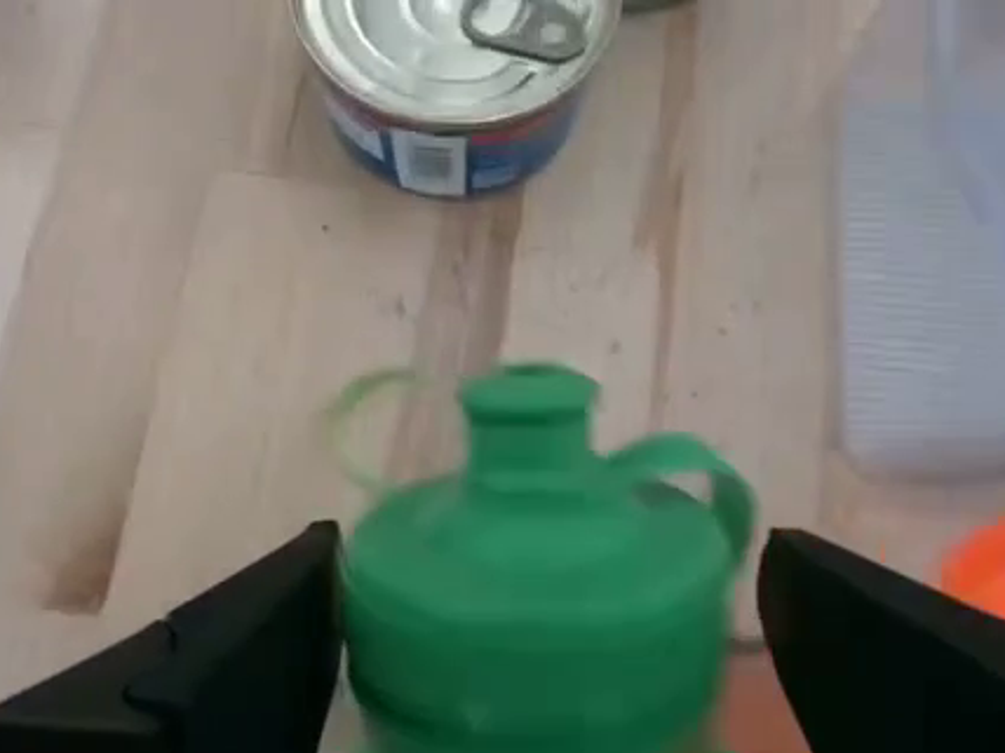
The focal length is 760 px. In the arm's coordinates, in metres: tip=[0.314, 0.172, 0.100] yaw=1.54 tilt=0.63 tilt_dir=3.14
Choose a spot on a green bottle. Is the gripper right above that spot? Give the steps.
Green bottle: pixel (531, 585)
Spot straight below the gripper: (549, 557)
Offset right in the picture ≈ -0.003 m
Offset up in the picture ≈ -0.005 m
Picture right, in the arm's axes = (cos(yaw), sin(yaw)) = (cos(1.54), sin(1.54)) = (0.031, 1.000)
Picture up, in the arm's axes = (-sin(yaw), cos(yaw)) = (-1.000, 0.031)
Move = offset right * picture right + offset up * picture up = -0.003 * (0.031, 1.000) + (-0.005) * (-1.000, 0.031) = (0.005, -0.003) m
New position = tip + move = (0.314, 0.172) + (0.005, -0.003) = (0.319, 0.169) m
Length of the move = sqrt(0.005^2 + (-0.003)^2) = 0.006 m
Lined up (within 0.02 m)? 0.006 < 0.02, so yes
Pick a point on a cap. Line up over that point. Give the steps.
Cap: pixel (531, 404)
Spot straight below the gripper: (549, 557)
Offset right in the picture ≈ -0.003 m
Offset up in the picture ≈ 0.015 m
Picture right, in the arm's axes = (cos(yaw), sin(yaw)) = (cos(1.54), sin(1.54)) = (0.031, 1.000)
Picture up, in the arm's axes = (-sin(yaw), cos(yaw)) = (-1.000, 0.031)
Move = offset right * picture right + offset up * picture up = -0.003 * (0.031, 1.000) + 0.015 * (-1.000, 0.031) = (-0.015, -0.003) m
New position = tip + move = (0.314, 0.172) + (-0.015, -0.003) = (0.299, 0.169) m
Length of the move = sqrt((-0.015)^2 + (-0.003)^2) = 0.015 m
Lined up before moving (within 0.02 m)? 0.015 < 0.02, so yes
